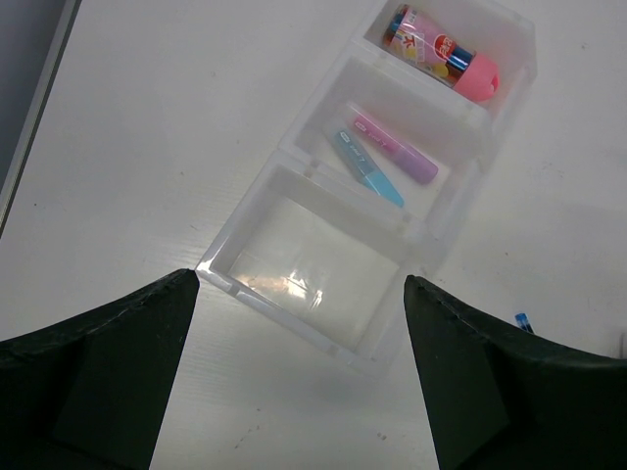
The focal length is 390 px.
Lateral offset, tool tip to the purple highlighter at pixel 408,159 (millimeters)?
99mm to the right
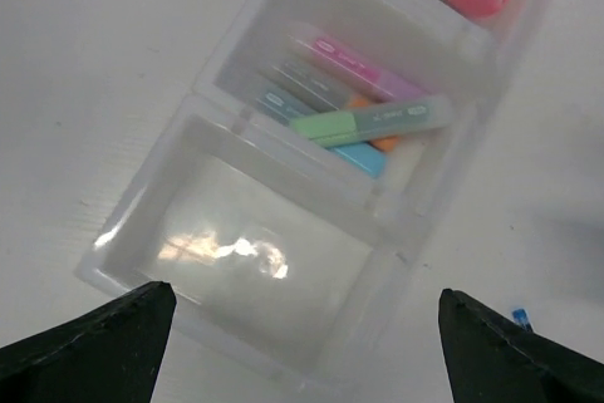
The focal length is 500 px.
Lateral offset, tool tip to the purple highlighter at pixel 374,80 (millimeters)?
42mm to the right
